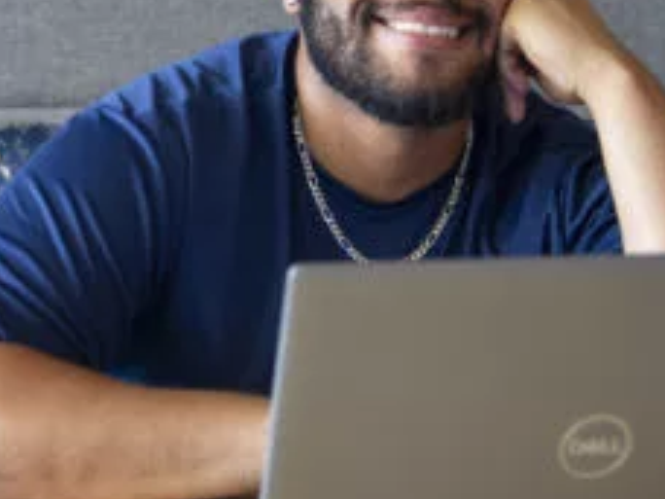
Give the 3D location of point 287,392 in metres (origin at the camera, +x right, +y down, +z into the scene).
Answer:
(-0.02, 0.07, 1.05)

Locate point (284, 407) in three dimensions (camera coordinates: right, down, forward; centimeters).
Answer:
(-2, 8, 105)

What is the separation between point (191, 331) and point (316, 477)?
2.10 ft

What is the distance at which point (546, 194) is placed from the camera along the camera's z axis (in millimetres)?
1816

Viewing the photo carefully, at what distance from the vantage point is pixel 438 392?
3.50 ft

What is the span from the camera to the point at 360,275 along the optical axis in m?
1.03

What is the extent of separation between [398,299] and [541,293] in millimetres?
76

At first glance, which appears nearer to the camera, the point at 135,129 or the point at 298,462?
the point at 298,462

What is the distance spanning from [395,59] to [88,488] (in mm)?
543

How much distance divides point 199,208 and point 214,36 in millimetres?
571

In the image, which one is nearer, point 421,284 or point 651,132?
point 421,284

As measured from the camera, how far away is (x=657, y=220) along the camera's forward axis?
5.34 ft

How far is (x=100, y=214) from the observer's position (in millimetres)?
1633

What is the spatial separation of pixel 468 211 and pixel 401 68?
5.8 inches

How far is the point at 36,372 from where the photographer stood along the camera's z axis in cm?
144

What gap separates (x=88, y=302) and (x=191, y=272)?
11 centimetres

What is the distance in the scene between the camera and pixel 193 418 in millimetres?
1378

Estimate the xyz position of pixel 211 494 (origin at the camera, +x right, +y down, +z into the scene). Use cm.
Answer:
(-8, 16, 137)

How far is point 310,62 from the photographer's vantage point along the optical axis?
1799 millimetres

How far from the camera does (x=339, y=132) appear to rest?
178 centimetres
